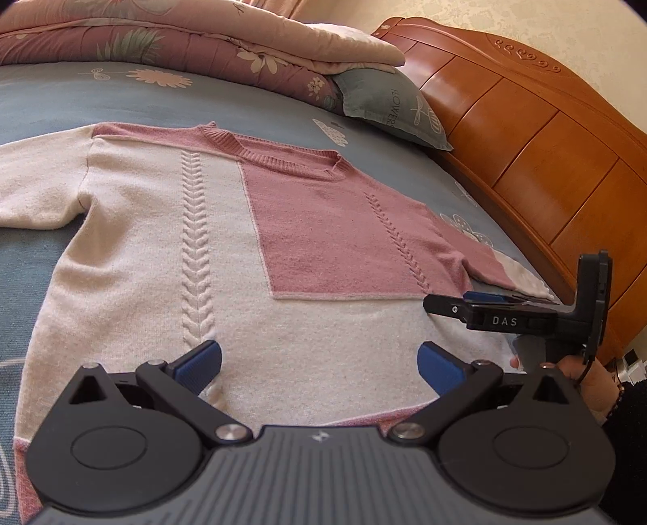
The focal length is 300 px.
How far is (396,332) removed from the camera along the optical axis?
0.237 meters

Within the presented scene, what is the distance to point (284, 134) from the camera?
461 millimetres

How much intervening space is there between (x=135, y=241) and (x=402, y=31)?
1634 mm

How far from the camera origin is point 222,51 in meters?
0.576

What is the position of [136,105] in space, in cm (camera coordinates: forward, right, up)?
(32.6, -26.7, 24.2)

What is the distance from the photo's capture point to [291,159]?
0.386m

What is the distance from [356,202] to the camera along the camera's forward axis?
0.380 metres

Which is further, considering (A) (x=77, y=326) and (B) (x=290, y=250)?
(B) (x=290, y=250)

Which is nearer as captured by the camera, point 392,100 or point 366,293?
point 366,293

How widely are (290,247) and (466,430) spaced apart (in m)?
0.217

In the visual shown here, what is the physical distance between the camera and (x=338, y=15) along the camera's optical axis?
1.667 m

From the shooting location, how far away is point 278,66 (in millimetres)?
670

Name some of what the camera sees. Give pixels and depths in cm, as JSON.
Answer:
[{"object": "sweater", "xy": [170, 259], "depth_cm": 18.7}]

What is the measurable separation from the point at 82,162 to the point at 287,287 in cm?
22.2

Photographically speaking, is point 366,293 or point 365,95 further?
point 365,95

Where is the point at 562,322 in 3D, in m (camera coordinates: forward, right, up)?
(0.178, 0.190, -0.039)

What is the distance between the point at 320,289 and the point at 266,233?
0.224ft

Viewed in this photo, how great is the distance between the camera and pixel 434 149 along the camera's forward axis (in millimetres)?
945
